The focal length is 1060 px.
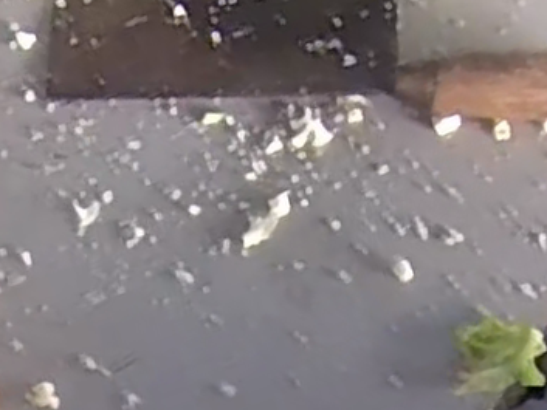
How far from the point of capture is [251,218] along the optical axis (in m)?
0.479

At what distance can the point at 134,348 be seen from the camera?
0.435m

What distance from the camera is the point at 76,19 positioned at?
21.24 inches

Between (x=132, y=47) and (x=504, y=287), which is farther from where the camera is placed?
(x=132, y=47)

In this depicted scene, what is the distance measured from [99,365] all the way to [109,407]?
19mm

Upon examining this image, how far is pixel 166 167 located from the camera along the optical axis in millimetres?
494

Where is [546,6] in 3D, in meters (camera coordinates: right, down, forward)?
(0.138, -0.100, 0.565)

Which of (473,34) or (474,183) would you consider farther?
(473,34)

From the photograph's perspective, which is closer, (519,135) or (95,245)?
(95,245)

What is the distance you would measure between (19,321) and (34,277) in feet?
0.074

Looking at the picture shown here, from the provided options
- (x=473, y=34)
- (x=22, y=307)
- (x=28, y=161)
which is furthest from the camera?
(x=473, y=34)

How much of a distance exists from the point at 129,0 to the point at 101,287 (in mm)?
167

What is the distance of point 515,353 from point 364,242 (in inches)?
3.24

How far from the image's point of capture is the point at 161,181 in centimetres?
48.9

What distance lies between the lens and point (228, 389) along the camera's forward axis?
0.429m

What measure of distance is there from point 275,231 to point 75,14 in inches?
6.39

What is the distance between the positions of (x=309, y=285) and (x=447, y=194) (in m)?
0.080

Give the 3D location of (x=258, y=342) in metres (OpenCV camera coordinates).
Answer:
(-0.006, 0.058, 0.444)

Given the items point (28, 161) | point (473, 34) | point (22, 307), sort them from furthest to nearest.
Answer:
point (473, 34)
point (28, 161)
point (22, 307)

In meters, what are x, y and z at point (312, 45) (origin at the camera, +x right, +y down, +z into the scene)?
(0.018, -0.077, 0.527)

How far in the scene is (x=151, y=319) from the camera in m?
0.444

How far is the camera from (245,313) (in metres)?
0.451

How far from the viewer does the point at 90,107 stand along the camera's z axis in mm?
511
